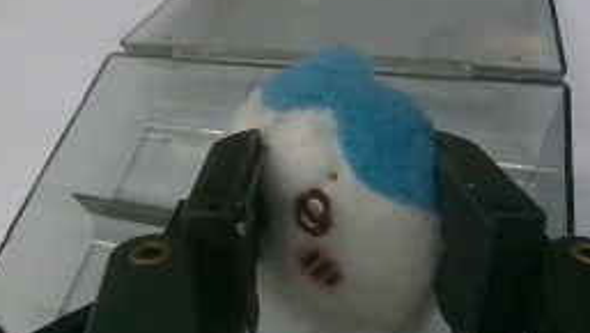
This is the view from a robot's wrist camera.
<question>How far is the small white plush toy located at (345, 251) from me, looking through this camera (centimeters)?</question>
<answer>9.2 centimeters</answer>
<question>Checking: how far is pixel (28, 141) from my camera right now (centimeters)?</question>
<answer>26.3 centimeters</answer>
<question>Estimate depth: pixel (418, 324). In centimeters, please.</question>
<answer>9.9 centimeters</answer>
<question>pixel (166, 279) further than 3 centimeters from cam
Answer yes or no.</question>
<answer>yes</answer>
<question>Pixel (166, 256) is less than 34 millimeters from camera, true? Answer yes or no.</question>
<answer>no</answer>
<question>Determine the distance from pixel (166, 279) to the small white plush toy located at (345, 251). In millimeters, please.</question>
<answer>37 millimeters</answer>
